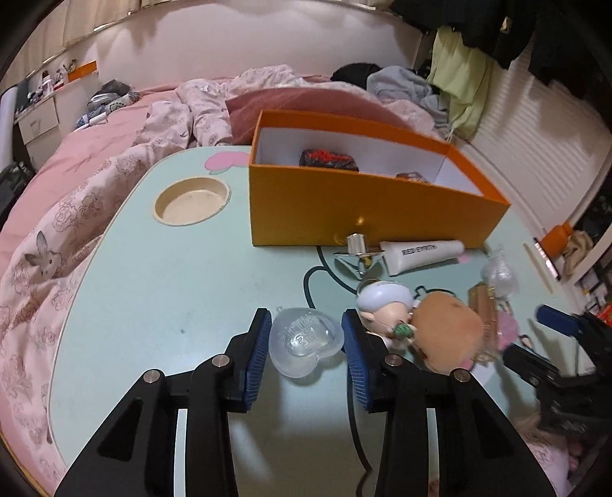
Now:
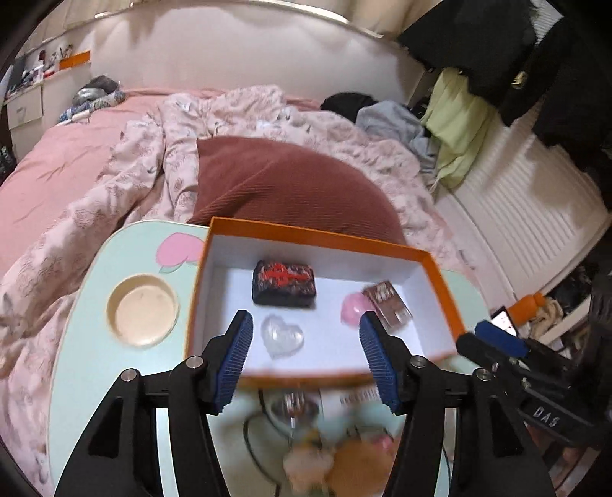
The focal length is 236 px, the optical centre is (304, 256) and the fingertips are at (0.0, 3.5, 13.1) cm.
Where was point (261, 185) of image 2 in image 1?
[294, 108]
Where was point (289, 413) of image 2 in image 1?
[353, 258]
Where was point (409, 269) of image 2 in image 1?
[437, 163]
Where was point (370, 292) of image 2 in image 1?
[403, 176]
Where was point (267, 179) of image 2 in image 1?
[298, 102]
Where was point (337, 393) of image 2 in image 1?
[398, 247]
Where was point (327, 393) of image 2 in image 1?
[388, 246]
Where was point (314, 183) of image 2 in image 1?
[340, 104]
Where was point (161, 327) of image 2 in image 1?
[212, 209]
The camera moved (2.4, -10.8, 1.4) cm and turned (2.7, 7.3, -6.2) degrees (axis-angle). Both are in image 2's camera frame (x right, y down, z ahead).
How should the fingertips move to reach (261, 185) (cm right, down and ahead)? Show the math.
Match in image 1: (294, 108)
Lens distortion: too large to triangulate
Depth by eye ≈ 27.1 cm
Right of the camera ≈ -5.1 cm
Down from the camera ≈ -8.4 cm
Offset = (right, down, depth) − fingertips = (-5.1, -8.4, 27.1) − (0.0, 3.5, 13.1) = (-5.1, -11.9, 14.0) cm
Would the fingertips close on that exact spot? no
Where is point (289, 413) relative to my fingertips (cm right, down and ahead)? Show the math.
Match in image 1: (353, 258)
Lens distortion: too large to triangulate
Depth by eye ≈ 15.1 cm
Right of the camera ≈ -1.1 cm
Down from the camera ≈ 12.1 cm
Offset = (right, down, depth) − fingertips = (-1.1, 12.1, 15.1) − (0.0, 3.5, 13.1) = (-1.1, 8.6, 2.0) cm
Would the fingertips close on that exact spot? no
